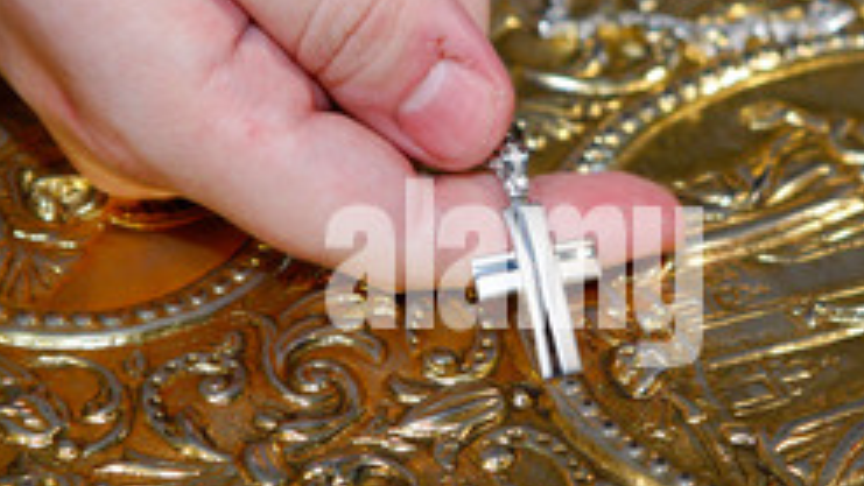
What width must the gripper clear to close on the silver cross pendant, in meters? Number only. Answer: 0.022
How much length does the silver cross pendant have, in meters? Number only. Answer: 0.045
